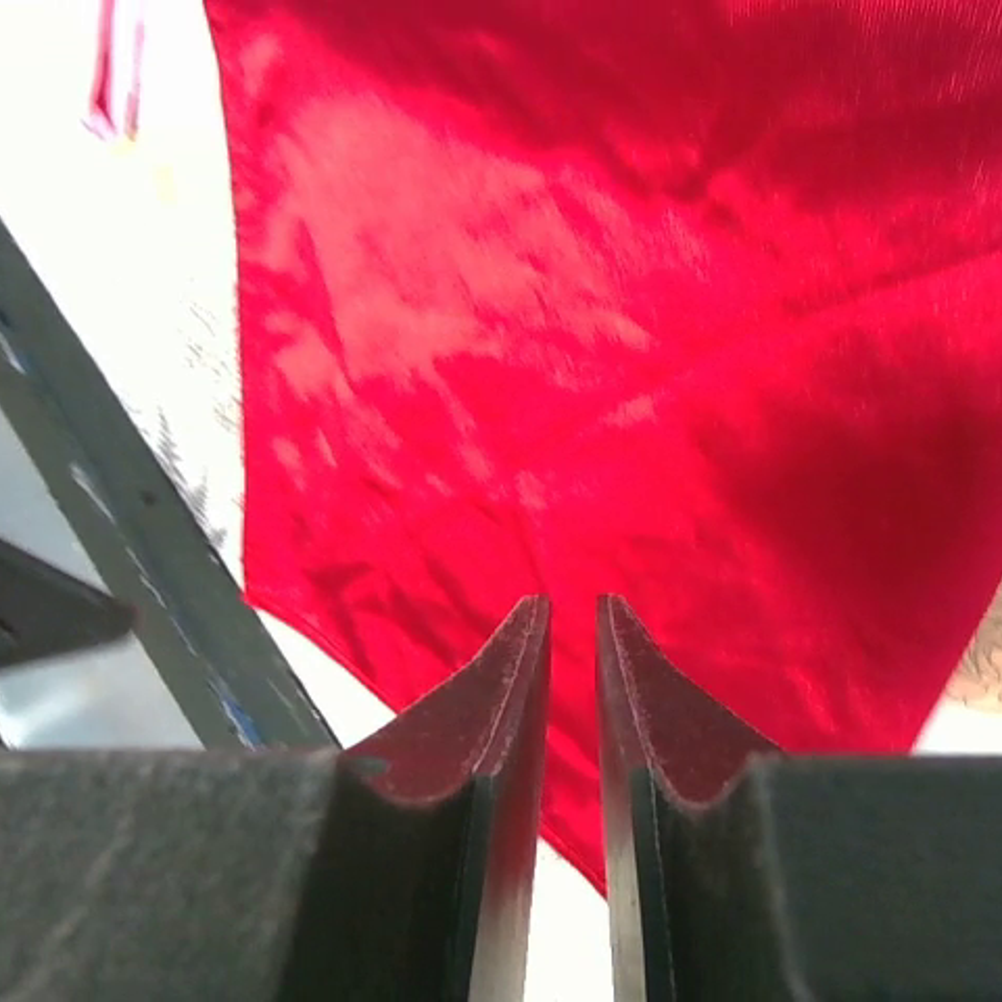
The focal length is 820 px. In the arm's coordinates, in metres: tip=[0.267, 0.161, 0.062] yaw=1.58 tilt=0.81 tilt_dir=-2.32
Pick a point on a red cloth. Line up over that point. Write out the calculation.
Red cloth: pixel (714, 312)
Going straight down, the gripper lands at: (701, 538)
Error right in the image ~ 0.001 m
Error up in the image ~ 0.050 m
Image right, in the arm's axes = (cos(yaw), sin(yaw)) = (cos(1.58), sin(1.58)) = (-0.009, 1.000)
Image up, in the arm's axes = (-sin(yaw), cos(yaw)) = (-1.000, -0.009)
Move = error right * image right + error up * image up = 0.001 * (-0.009, 1.000) + 0.050 * (-1.000, -0.009) = (-0.050, 0.001) m
New position = tip + move = (0.267, 0.161) + (-0.050, 0.001) = (0.217, 0.162) m
Length of the move = sqrt((-0.050)**2 + 0.001**2) = 0.050 m
Already lined up (within 0.02 m)? 0.050 >= 0.02, so no
